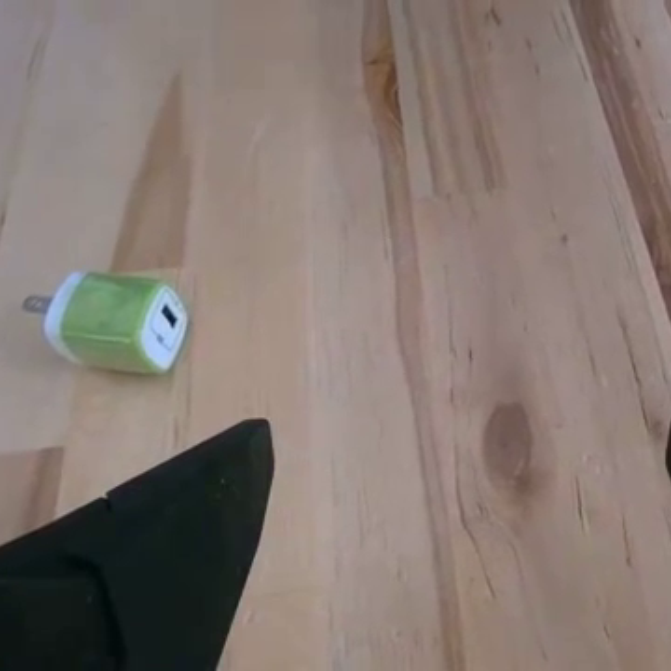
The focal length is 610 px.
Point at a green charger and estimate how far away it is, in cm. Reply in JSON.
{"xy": [118, 319], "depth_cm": 20.1}
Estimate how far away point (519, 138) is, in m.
0.259
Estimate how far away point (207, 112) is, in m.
0.278
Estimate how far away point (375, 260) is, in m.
0.237
